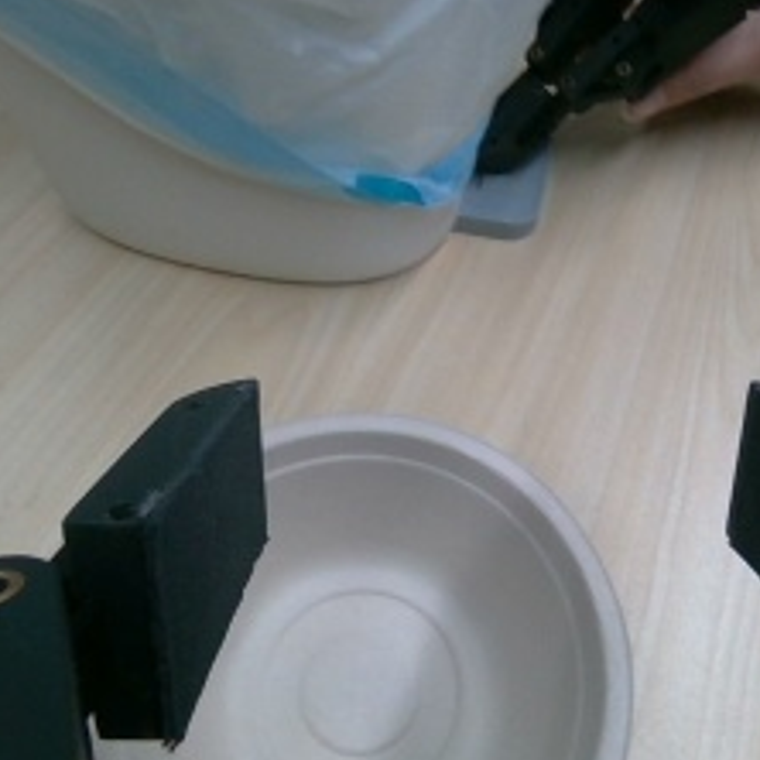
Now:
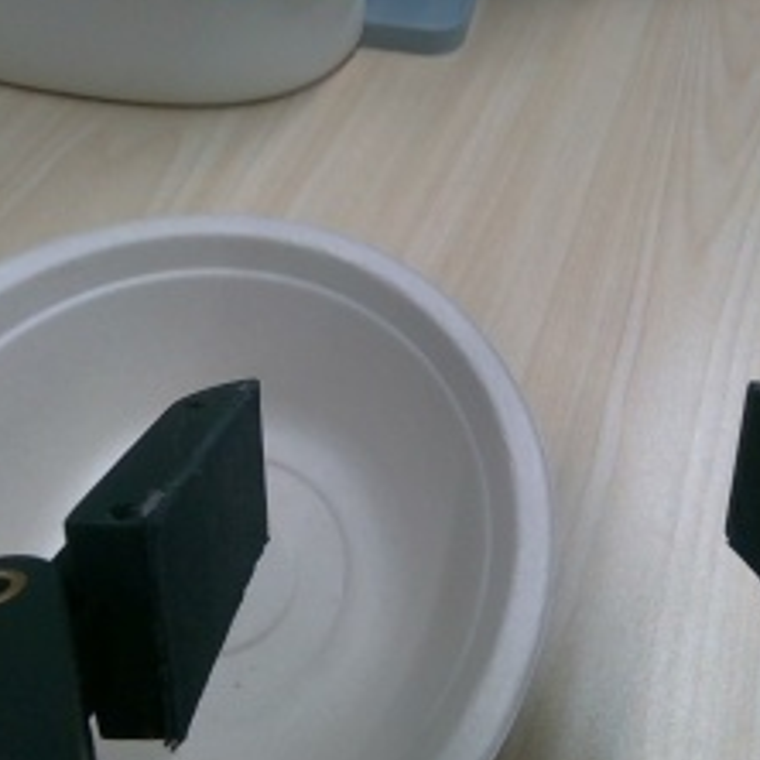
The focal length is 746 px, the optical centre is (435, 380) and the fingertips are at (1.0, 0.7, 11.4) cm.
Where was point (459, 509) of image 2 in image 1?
[554, 649]
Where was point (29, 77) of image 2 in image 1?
[183, 254]
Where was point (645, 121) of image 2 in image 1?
[686, 304]
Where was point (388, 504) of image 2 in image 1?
[489, 636]
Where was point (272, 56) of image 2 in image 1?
[378, 246]
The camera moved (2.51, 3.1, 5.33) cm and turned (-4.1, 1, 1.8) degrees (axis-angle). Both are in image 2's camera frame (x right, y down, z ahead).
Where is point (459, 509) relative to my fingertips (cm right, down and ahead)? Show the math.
Same point in image 1: (554, 649)
Lens distortion: small
With the camera's turn undone = (554, 649) rotated by (4.1, -1, -1.8) degrees = (546, 586)
Disparity in x = 546 - 459 = 87 px
Pixels from centre = 546 - 435 = 111 px
Depth = (focal length · move right - pixels from centre · move ahead) / disparity = (746 · 2.51 - 111 · 5.33) / 87 = (1872.46 - 591.63) / 87 = 1280.83 / 87 = 14.7 cm
Right of the camera = (x - centre x) · depth / focal length = (459 - 435) · 14.7 / 746 = 0.5 cm
Down from the camera = (y - centre y) · depth / focal length = (509 - 380) · 14.7 / 746 = 2.5 cm
Offset = (right, down, depth) - fingertips = (0.5, 2.5, 14.7) - (1.0, 0.7, 11.4) = (-0.5, 1.8, 3.3) cm
Would the fingertips close on that exact spot? no
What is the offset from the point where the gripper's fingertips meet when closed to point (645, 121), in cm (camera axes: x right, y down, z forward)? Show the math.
Same point in image 1: (686, 304)
Lens distortion: small
With the camera's turn undone = (686, 304) rotated by (4.1, -1, -1.8) degrees = (671, 242)
Disparity in y = 242 - 121 = 121 px
Pixels from centre = 242 - 380 = -138 px
Depth = (focal length · move down - pixels from centre · move ahead) / disparity = (746 · 3.1 - (-138) · 5.33) / 121 = (2312.6 - (-735.54)) / 121 = 3048.14 / 121 = 25.2 cm
Right of the camera = (x - centre x) · depth / focal length = (645 - 435) · 25.2 / 746 = 7.1 cm
Down from the camera = (y - centre y) · depth / focal length = (121 - 380) · 25.2 / 746 = -8.7 cm
Offset = (right, down, depth) - fingertips = (7.1, -8.7, 25.2) - (1.0, 0.7, 11.4) = (6.1, -9.4, 13.8) cm
Would the fingertips close on that exact spot? no
